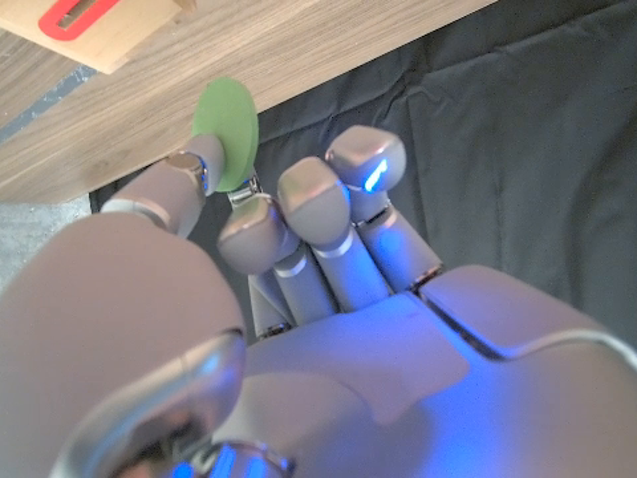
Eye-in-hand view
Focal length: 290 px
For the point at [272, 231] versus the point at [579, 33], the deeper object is the point at [579, 33].
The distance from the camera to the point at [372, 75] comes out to 20in.
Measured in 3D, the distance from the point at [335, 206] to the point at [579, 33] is 23in.
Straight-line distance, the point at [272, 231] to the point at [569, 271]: 23in.
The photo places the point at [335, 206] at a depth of 3in.
